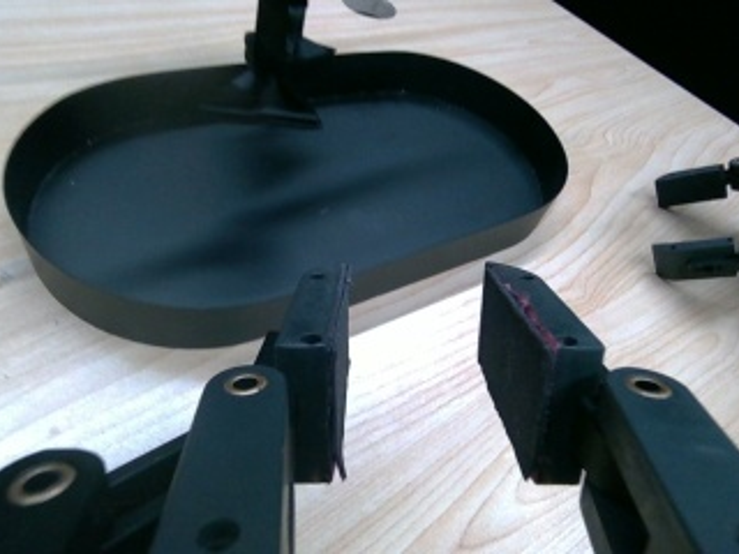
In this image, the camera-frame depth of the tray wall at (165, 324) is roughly 18.6 cm.
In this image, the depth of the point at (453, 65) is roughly 34.2 cm.
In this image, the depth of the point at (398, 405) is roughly 20.8 cm.
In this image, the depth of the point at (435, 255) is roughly 23.9 cm.
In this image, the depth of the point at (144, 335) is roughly 19.4 cm.
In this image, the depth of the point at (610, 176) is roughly 36.0 cm.
